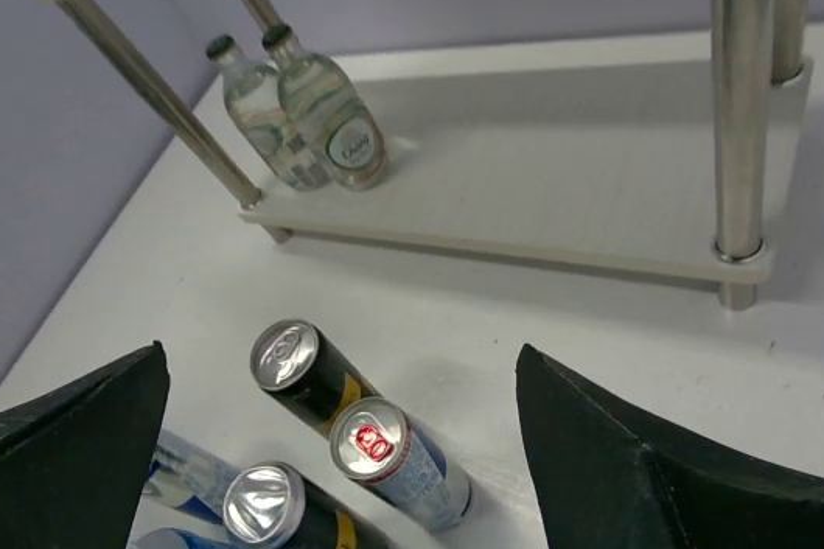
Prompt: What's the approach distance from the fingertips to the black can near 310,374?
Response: Around 131 mm.

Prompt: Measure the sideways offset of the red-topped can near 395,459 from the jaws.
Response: 25 mm to the right.

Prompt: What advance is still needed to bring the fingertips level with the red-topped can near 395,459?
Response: Around 67 mm.

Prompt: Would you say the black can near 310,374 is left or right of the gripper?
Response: Left.

